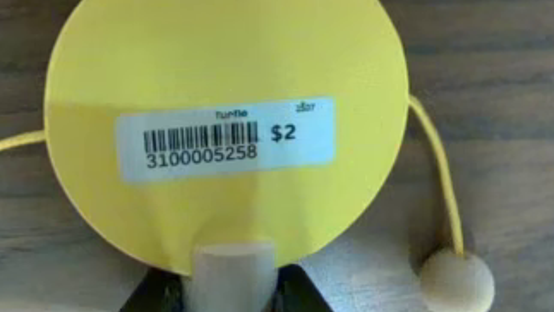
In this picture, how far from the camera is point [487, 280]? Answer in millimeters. Roughly 107 millimeters from the viewpoint.
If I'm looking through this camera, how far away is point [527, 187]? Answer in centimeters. About 10.3 centimeters.
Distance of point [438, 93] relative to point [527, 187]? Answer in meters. Somewhere around 0.026 meters.
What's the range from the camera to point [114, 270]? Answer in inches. Looks like 3.7 inches.
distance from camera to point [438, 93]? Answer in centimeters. Depth: 9.2 centimeters.
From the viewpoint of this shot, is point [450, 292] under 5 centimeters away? no
